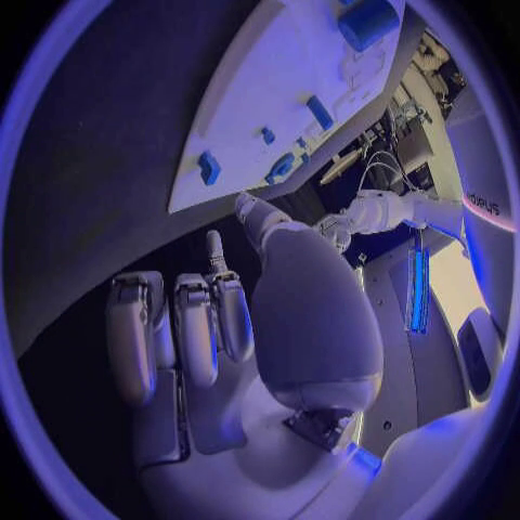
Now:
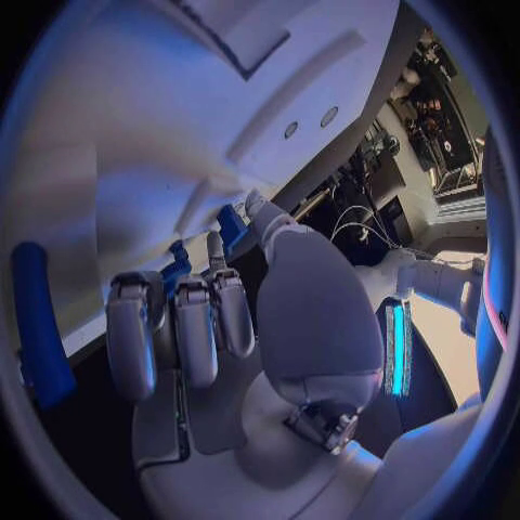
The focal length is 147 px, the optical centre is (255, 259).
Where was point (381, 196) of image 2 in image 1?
[411, 160]
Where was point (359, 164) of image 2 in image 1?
[387, 125]
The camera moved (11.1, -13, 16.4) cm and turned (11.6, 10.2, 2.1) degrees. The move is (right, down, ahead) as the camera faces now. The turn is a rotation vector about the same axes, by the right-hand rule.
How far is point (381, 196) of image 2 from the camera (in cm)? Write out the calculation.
Match in image 1: (411, 160)
Lens distortion: too large to triangulate
Depth ≈ 91.3 cm
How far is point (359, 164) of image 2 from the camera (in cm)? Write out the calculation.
Match in image 1: (387, 125)
Lens distortion: too large to triangulate
Depth ≈ 45.9 cm
